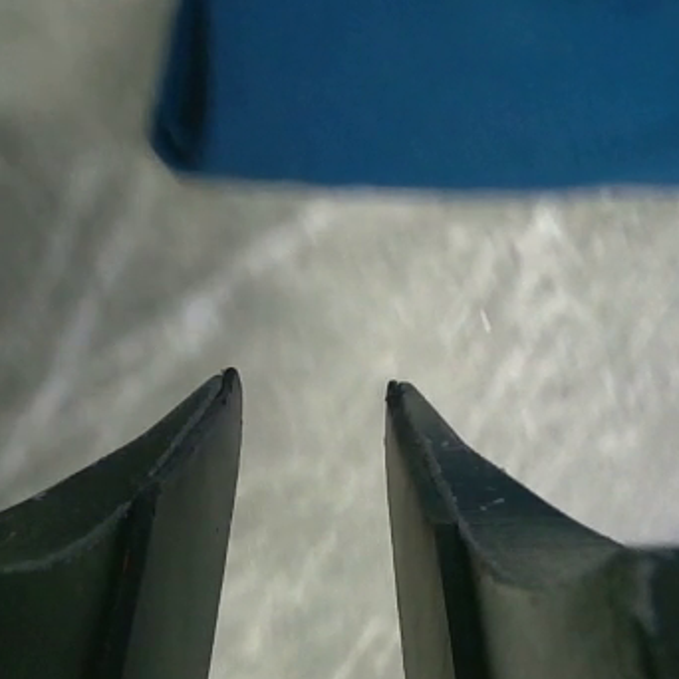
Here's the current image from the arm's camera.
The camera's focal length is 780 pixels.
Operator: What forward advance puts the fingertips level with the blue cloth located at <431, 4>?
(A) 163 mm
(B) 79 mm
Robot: B
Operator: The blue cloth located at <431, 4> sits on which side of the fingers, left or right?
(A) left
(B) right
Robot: B
